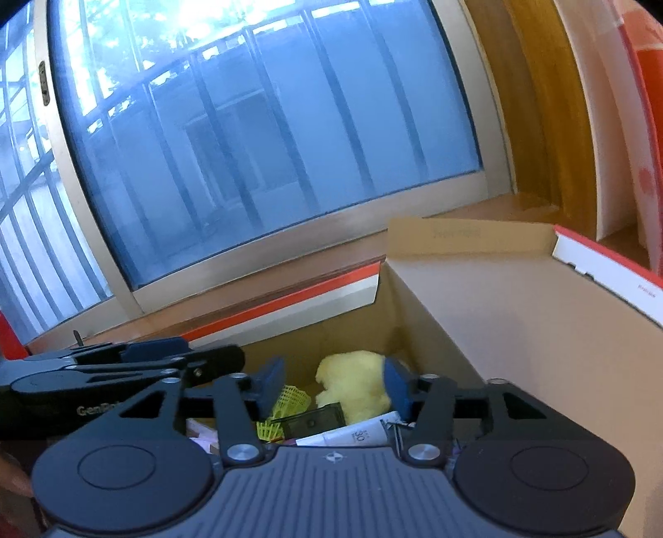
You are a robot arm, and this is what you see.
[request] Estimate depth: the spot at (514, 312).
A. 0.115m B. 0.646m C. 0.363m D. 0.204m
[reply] D
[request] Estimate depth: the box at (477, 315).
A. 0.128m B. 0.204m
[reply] B
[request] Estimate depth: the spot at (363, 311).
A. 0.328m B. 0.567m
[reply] A
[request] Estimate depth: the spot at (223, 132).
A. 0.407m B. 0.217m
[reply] A
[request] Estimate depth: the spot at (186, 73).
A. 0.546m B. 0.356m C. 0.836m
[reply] B
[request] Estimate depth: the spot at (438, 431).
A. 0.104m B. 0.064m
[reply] B
